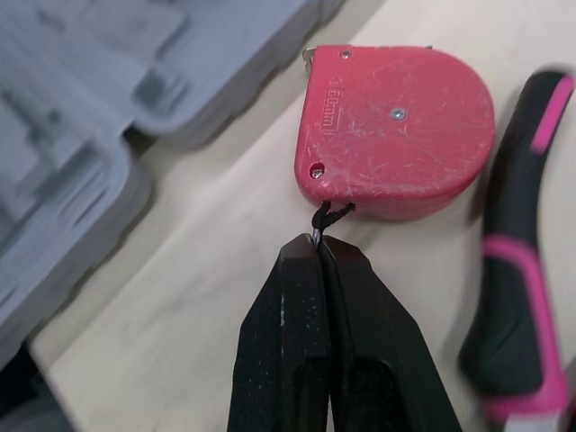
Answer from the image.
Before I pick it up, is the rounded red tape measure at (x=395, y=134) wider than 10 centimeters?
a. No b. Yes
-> a. No
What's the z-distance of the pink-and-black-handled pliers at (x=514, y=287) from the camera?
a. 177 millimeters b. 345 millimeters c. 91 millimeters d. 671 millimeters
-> c. 91 millimeters
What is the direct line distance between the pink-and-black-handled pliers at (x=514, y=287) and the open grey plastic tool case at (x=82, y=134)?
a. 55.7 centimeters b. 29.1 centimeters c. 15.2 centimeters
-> c. 15.2 centimeters
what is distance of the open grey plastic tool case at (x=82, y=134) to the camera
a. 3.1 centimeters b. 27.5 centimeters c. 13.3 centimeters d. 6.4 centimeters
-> c. 13.3 centimeters
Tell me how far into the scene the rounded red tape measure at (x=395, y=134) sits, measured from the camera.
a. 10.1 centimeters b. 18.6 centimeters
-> a. 10.1 centimeters
